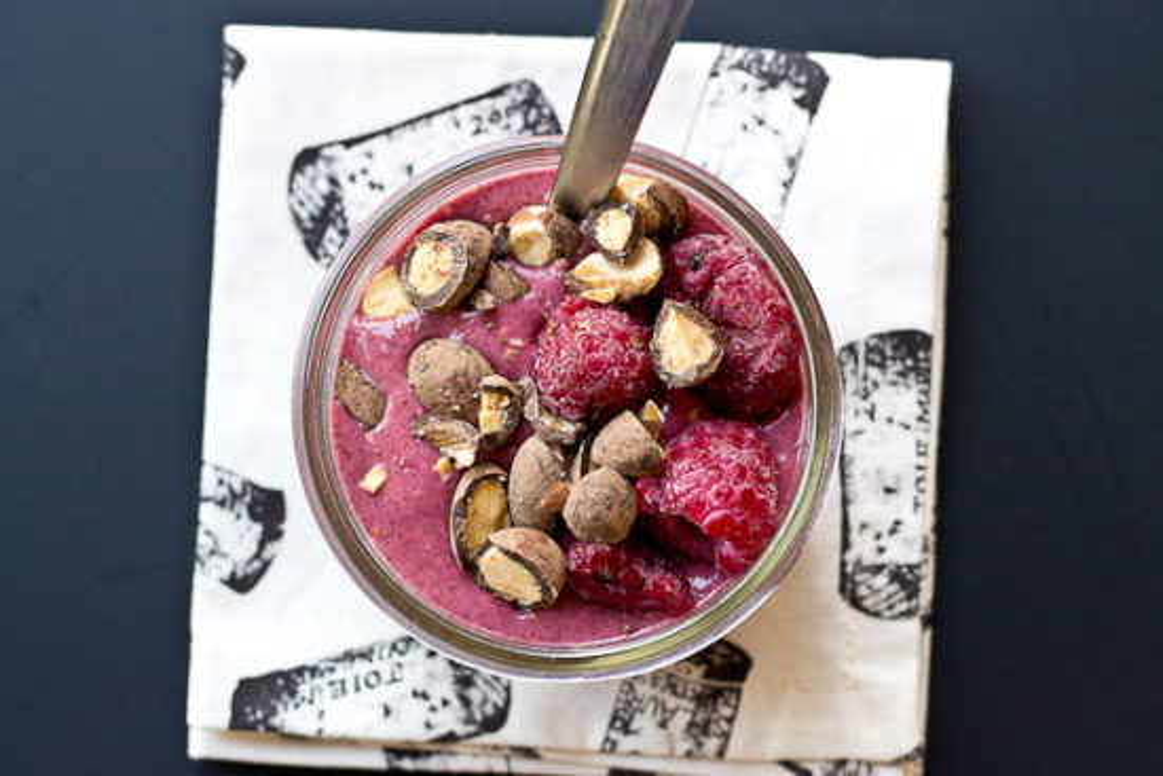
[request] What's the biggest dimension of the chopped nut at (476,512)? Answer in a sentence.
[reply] It measures roughly 1.7 centimetres.
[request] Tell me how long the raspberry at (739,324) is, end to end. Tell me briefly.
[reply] Estimated 2.9 centimetres.
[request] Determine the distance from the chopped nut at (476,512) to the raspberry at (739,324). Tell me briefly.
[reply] Best guess: 4.9 centimetres.
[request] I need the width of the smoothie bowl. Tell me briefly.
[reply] About 8.4 centimetres.
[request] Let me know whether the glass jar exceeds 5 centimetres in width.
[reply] yes
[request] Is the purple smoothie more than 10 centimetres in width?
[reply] no
